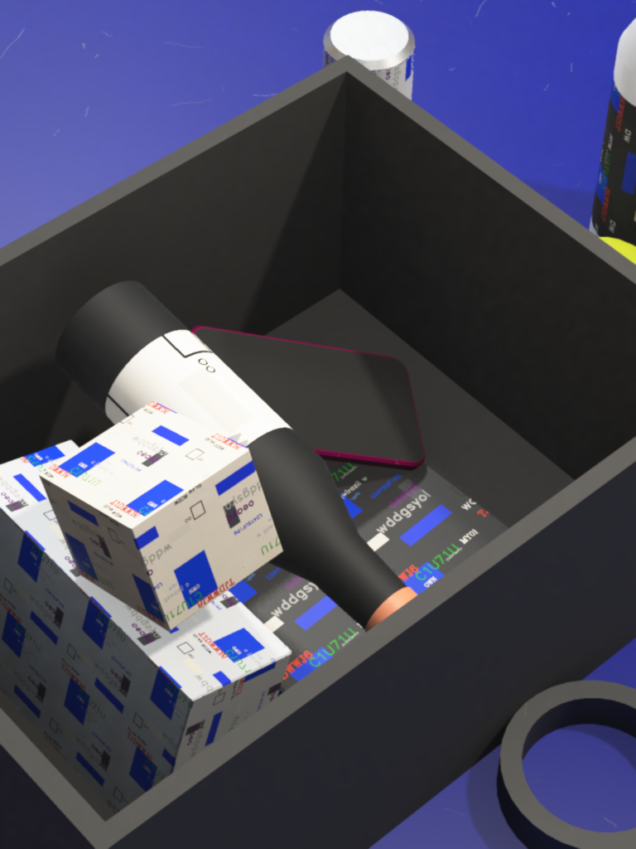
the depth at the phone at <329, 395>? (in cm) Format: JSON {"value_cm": 112.1}
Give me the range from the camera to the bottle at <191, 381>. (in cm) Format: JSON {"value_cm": 101.1}
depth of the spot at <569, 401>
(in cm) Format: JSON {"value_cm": 112.0}
